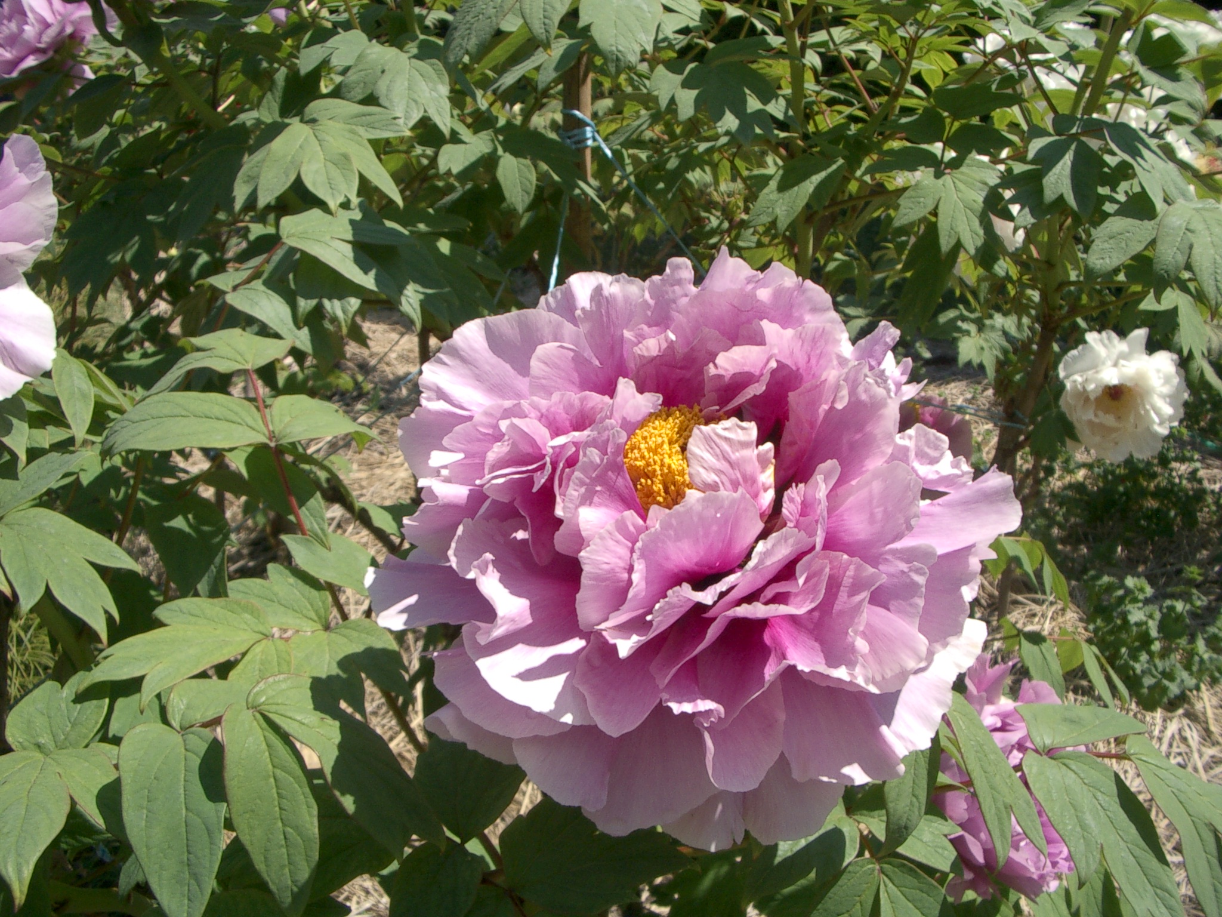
> Work out how far the yellow stamen cluster located at (x=661, y=455) is from the camera's viewpoint. Report lengths in cm.
Around 35.0cm.
> The green leaf located at (x=349, y=760) is how far from the camera? Report lengths in cm.
Estimated at 37.0cm.
> Checking: how far is the pink petal with white edge located at (x=493, y=359) from the green leaf located at (x=349, y=760)? Report lengths in cm.
They're about 13.2cm apart.
> Which is nearer to us in this shot, the large pink peony flower located at (x=688, y=551) or the pink petal with white edge located at (x=493, y=359)?
The large pink peony flower, it seems.
> camera-to-point (x=368, y=66) minus camera-to-point (x=194, y=785)? Report lengths in cm.
Approximately 18.7cm.
